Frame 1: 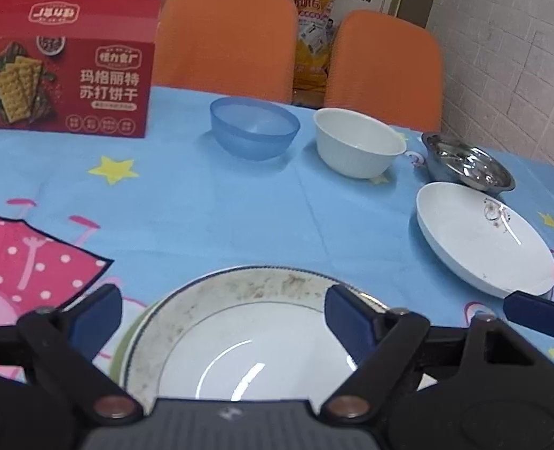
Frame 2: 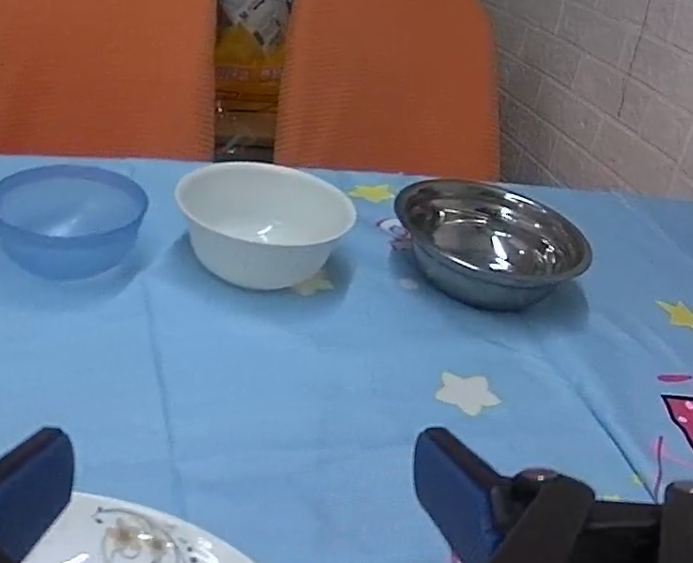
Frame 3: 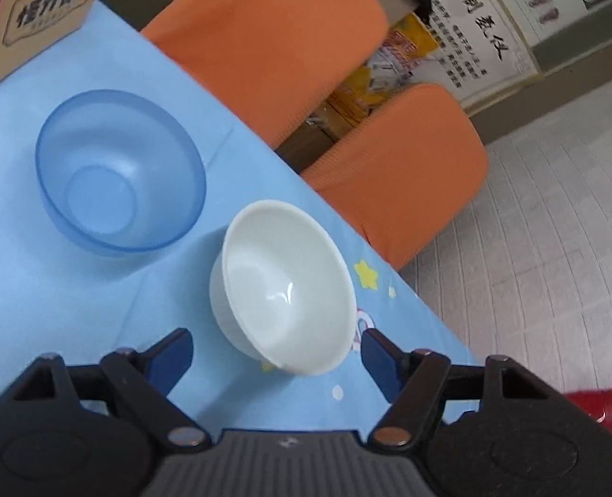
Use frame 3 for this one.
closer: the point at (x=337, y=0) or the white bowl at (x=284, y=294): the white bowl at (x=284, y=294)
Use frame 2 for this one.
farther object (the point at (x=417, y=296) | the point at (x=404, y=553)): the point at (x=417, y=296)
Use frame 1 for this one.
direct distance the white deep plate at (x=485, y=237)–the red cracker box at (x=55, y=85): 498 millimetres
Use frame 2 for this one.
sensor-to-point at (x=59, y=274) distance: 388 millimetres
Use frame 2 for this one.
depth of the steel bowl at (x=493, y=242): 518 millimetres
